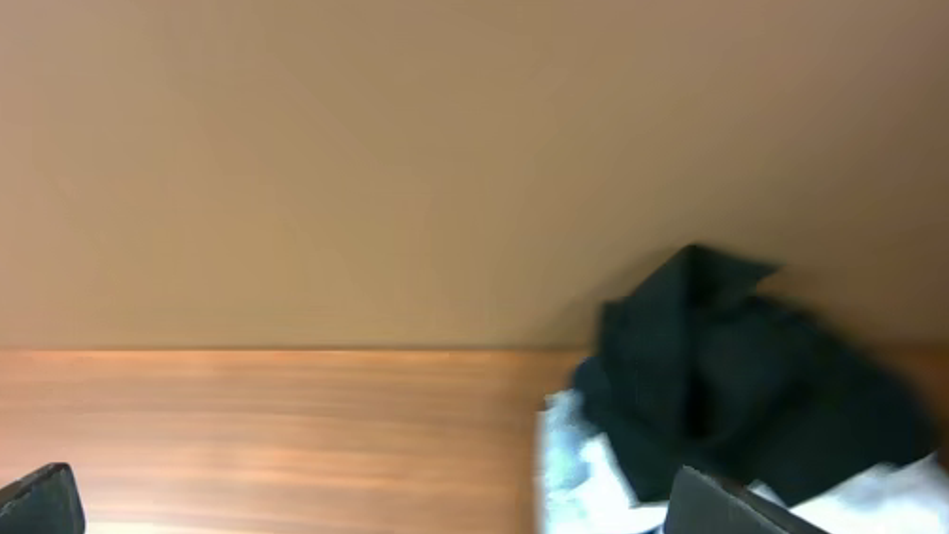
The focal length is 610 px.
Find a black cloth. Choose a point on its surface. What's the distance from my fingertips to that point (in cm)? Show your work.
Where the fingertips would meet: pixel (387, 496), depth ≈ 9.5 cm
Black cloth: pixel (727, 389), depth ≈ 40.2 cm
Forward = object depth − fingertip depth = 40.2 − 9.5 = 30.7 cm
Right of the fingertips ≈ 22.4 cm
Down from the fingertips ≈ 4.3 cm
Distance = √(forward² + right² + down²) = √(30.7² + 22.4² + 4.3²) = 38.2 cm
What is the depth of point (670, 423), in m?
0.41
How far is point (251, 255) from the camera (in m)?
0.64
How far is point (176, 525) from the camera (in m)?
0.61
